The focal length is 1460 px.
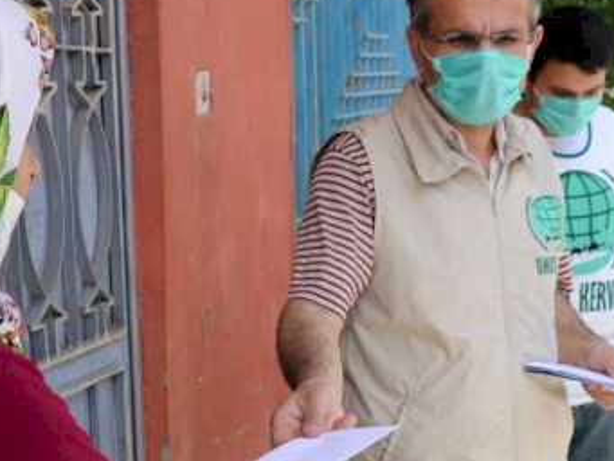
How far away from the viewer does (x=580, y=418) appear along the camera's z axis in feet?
13.3

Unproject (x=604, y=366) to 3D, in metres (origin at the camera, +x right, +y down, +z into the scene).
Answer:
(0.56, 0.26, 2.78)

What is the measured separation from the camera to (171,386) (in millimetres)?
3147

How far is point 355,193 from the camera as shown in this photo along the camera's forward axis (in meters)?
2.51

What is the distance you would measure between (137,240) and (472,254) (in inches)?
33.6

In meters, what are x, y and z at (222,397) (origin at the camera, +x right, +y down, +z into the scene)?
(-0.21, 0.40, 3.54)

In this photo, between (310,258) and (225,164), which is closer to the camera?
(310,258)

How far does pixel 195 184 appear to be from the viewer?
334 centimetres

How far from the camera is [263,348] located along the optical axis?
392 centimetres

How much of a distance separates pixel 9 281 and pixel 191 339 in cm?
78

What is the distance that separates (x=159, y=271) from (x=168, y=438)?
0.36 m

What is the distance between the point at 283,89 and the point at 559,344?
1.52 metres

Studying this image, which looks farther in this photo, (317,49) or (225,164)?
(317,49)

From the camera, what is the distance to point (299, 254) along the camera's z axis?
2488 mm

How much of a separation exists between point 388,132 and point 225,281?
3.53 feet

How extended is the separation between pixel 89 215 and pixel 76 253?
0.11 m

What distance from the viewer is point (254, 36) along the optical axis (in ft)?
12.6

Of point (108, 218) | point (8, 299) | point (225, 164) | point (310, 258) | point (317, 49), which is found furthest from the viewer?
point (317, 49)

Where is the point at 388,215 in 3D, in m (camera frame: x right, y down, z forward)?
(0.14, -0.03, 2.51)

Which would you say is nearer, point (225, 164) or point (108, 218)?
point (108, 218)

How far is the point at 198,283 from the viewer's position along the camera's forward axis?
3357mm

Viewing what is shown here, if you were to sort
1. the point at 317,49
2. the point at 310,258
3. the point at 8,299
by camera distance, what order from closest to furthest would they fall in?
the point at 8,299 < the point at 310,258 < the point at 317,49

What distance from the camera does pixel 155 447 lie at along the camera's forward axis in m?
3.13
